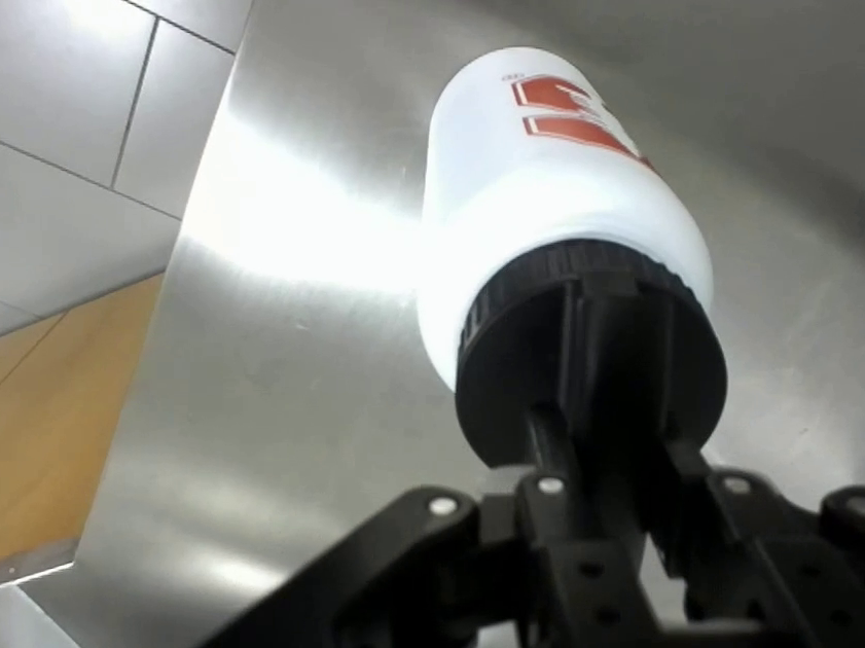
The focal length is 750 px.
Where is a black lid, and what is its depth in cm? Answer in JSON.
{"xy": [588, 332], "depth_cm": 14.9}
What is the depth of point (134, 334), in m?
1.100
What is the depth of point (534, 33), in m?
0.377
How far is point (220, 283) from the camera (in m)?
0.441
